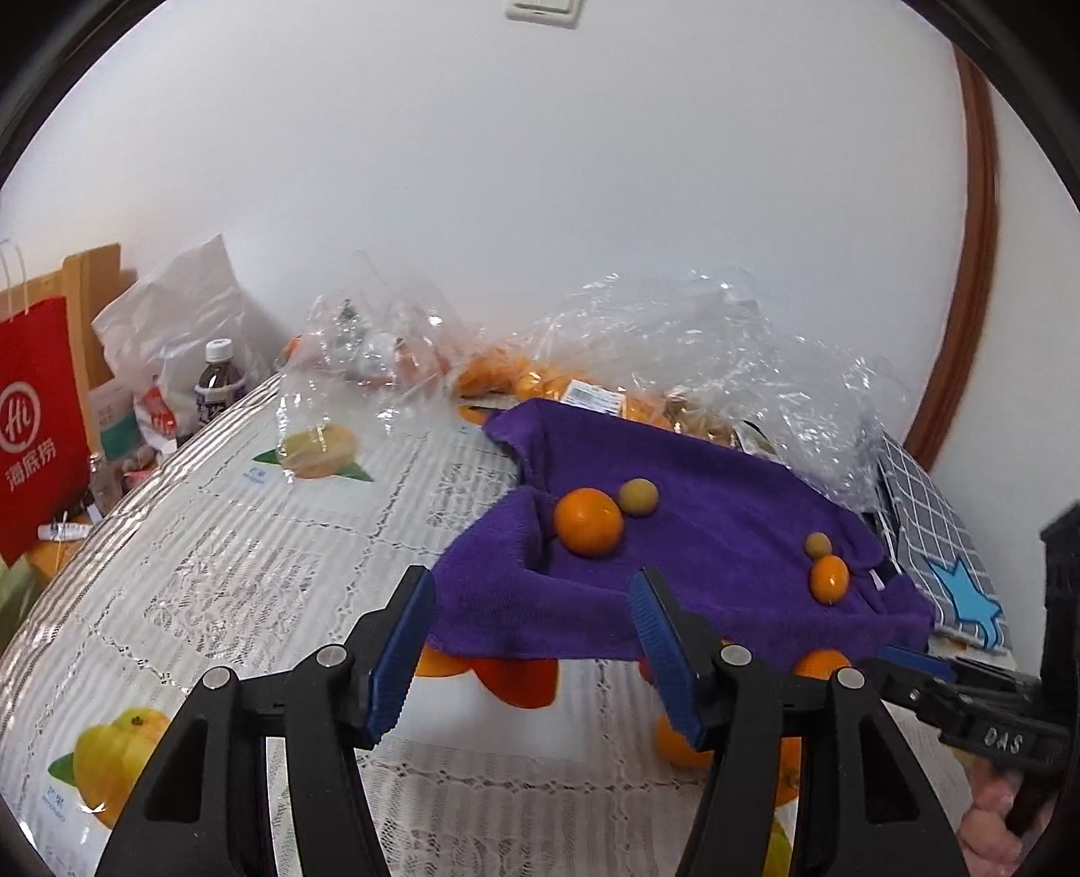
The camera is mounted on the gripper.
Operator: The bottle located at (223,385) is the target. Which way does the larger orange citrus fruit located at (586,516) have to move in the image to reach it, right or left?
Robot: left
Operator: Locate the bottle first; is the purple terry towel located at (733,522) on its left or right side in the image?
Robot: right
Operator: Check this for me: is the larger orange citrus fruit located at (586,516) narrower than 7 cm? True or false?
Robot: True
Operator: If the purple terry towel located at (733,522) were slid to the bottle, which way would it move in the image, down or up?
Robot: up
